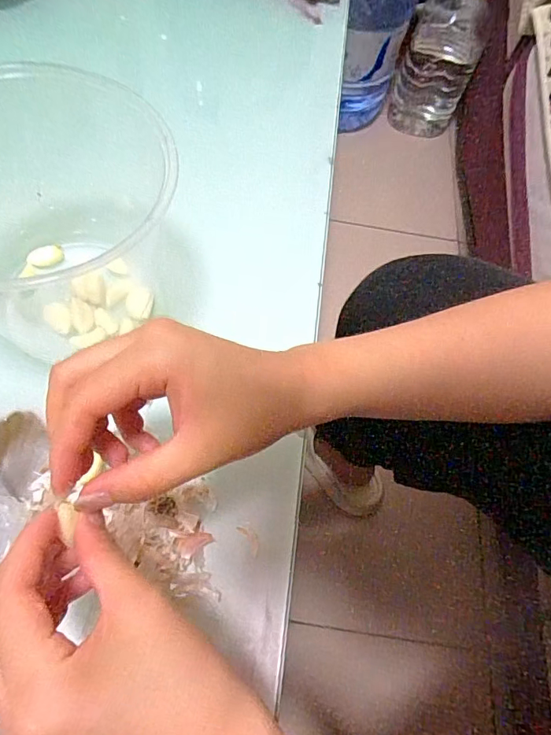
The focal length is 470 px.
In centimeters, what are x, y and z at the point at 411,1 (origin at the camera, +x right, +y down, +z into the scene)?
(30.9, -83.8, 113.7)

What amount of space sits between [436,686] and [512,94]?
3.319 ft

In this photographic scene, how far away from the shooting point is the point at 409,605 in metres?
0.715

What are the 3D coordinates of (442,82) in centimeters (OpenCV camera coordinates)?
(38.3, -65.4, 113.7)

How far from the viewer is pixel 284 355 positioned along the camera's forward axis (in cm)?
23.1

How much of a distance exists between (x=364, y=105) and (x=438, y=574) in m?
1.043

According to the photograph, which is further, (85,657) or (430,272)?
(430,272)

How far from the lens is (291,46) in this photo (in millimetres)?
650

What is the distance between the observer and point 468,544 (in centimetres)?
73.7

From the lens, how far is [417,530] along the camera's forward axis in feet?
2.453

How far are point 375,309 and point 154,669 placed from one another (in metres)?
0.338

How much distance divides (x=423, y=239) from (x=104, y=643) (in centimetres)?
109.6

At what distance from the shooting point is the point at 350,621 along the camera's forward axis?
701mm

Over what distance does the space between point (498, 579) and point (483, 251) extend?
72.7 cm

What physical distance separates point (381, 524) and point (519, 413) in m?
0.501

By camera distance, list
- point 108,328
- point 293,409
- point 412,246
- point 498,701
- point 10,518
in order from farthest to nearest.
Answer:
1. point 412,246
2. point 498,701
3. point 108,328
4. point 10,518
5. point 293,409

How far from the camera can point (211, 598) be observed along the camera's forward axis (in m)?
0.280

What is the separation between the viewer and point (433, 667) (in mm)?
677

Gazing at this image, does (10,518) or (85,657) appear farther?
(10,518)

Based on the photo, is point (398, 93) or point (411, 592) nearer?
point (411, 592)

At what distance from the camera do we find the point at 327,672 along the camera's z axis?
66.9 cm

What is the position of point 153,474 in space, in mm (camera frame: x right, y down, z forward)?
(-52, 46, 194)

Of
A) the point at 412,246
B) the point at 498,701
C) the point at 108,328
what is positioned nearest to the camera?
the point at 108,328
